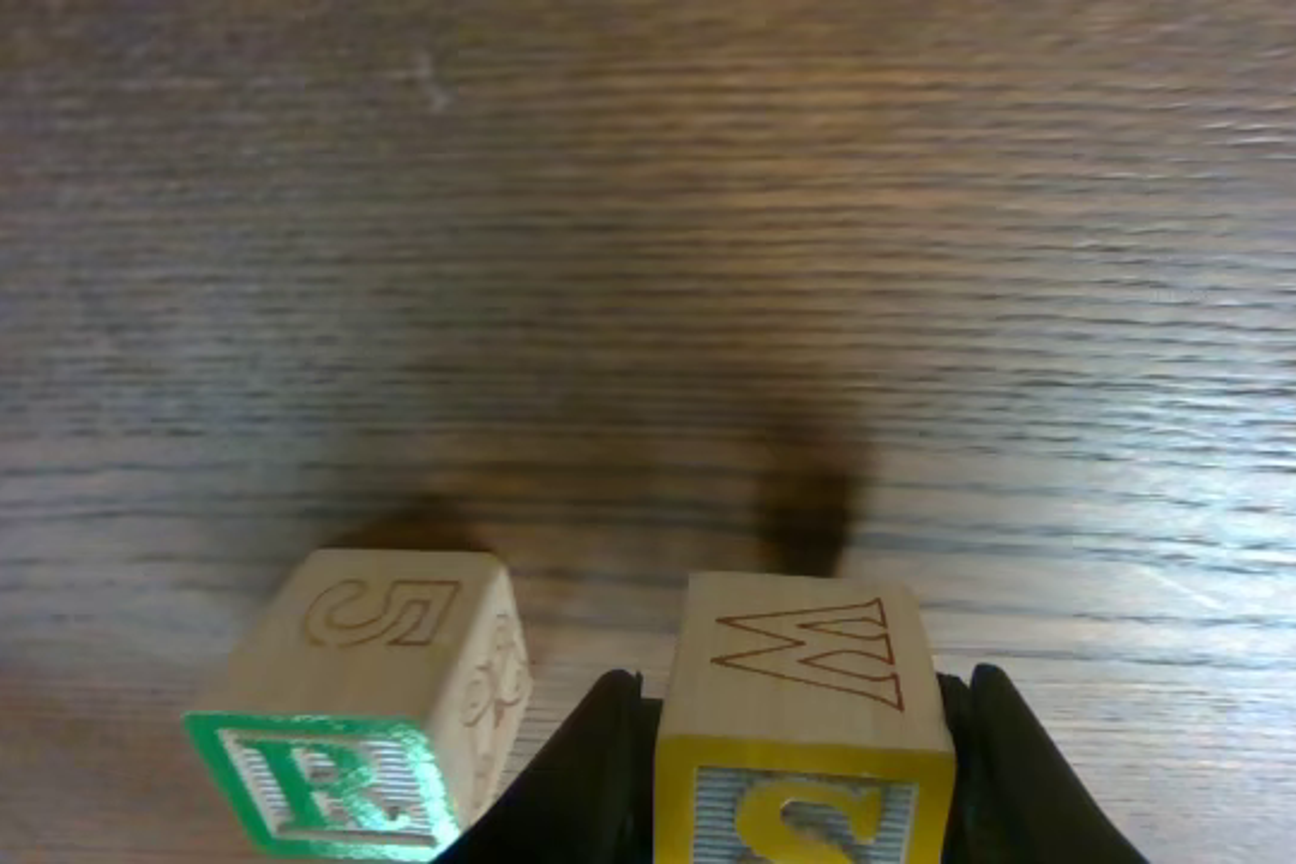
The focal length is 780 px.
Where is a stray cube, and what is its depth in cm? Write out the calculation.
Location: (805, 764)
Edges: (663, 718), (944, 718)
Apparent size = 944 − 663 = 281 px
Real size ≈ 2.8 cm
Depth = focal length × real size ÷ apparent size = 780 × 2.8 ÷ 281 = 7.8 cm
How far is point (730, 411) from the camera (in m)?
0.102
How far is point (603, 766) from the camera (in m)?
0.067
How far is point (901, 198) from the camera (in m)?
0.088
